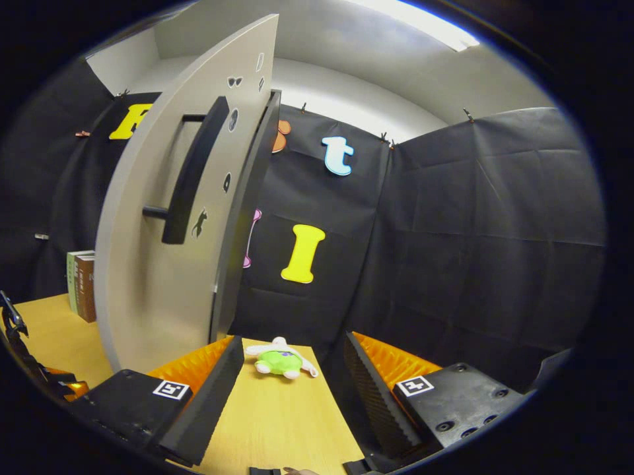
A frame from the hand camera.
Please compare the green plush toy seen at 279,359 and the door handle seen at 191,175 and say which is nearer to the camera.
Answer:
door handle
Tell me how far into the scene the surface at 410,198 sits, measured from the camera. Report lengths in mm. Just the number.
Answer:
927
Pick the nearer of the surface at 277,355 and the surface at 187,197.
Answer:
surface at 187,197
